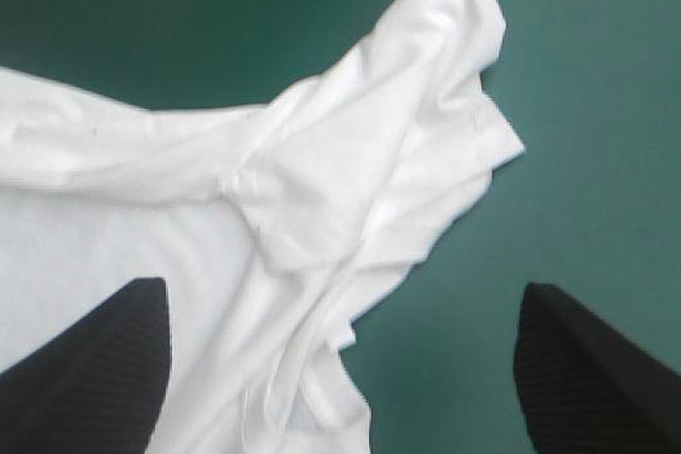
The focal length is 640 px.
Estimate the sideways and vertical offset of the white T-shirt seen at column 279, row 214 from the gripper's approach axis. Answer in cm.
3.6 cm to the left / 9.2 cm down.
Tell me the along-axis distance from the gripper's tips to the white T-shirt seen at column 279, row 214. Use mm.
About 239 mm.
